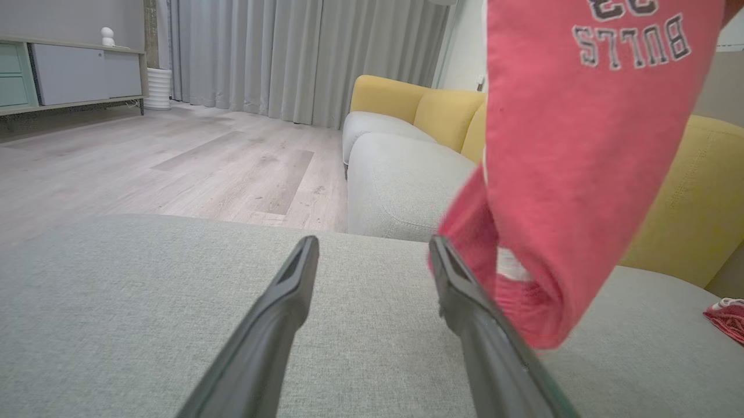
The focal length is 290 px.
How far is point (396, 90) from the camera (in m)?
2.599
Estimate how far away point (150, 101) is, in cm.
249.7
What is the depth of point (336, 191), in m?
1.591
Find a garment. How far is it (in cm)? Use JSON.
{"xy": [587, 145], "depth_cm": 14.3}
